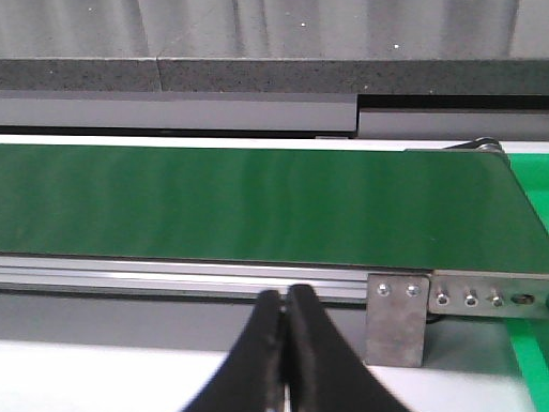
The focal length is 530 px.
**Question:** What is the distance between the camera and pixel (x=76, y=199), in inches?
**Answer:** I'd say 14.5 in.

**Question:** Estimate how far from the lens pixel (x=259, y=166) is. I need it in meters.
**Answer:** That's 0.402 m.

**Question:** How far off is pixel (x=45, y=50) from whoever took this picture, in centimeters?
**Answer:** It's roughly 62.2 cm from the lens.

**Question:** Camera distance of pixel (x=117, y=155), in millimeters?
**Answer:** Approximately 427 mm.

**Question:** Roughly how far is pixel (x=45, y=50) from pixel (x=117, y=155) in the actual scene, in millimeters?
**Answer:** 281 mm

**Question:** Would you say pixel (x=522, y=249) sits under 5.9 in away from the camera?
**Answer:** nope

